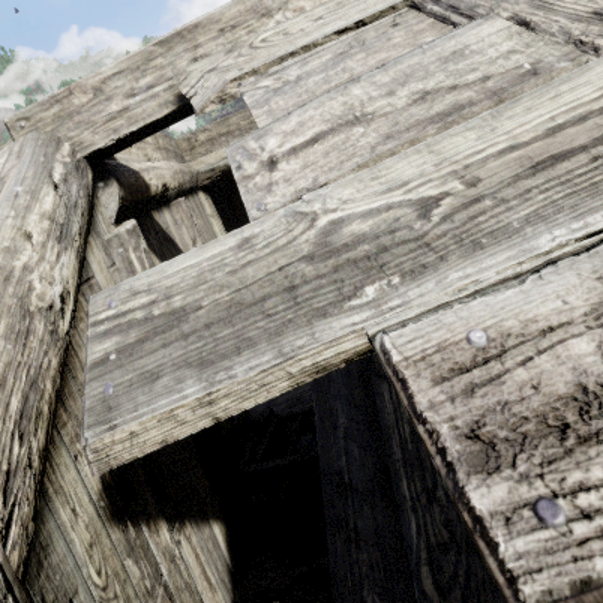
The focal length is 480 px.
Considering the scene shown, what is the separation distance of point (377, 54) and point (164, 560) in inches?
97.2

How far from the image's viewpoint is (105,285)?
2.69m

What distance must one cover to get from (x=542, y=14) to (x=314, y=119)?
0.85 m

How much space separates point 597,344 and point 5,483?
4.87 ft

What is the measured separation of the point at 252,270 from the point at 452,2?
160 centimetres

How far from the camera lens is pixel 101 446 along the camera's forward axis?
1207mm

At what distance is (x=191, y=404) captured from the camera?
1.19m

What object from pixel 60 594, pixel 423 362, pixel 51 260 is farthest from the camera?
pixel 51 260

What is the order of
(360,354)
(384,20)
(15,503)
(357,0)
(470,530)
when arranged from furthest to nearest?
(357,0) > (384,20) > (15,503) > (360,354) > (470,530)

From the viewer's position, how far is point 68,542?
1628mm

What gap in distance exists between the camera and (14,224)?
6.74 ft

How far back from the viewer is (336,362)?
119 centimetres

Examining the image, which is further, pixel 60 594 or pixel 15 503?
pixel 60 594

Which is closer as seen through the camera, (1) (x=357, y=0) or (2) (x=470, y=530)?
(2) (x=470, y=530)

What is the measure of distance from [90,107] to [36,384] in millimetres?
1921

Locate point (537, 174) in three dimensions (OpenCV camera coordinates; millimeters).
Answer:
(594, -328, 1247)

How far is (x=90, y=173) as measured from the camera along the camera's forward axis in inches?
115

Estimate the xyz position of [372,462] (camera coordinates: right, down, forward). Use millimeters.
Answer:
(325, 750, 2380)

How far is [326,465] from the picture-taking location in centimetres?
249

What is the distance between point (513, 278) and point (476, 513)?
0.52 meters

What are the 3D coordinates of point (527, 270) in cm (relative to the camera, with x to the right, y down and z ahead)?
(50, -7, 111)

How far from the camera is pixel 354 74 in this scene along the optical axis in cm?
202

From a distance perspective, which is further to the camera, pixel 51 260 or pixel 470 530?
pixel 51 260
